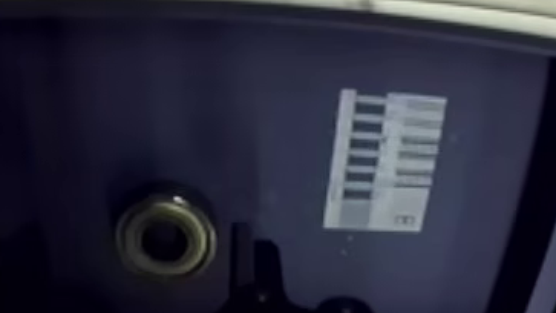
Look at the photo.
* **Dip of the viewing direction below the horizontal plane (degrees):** 67
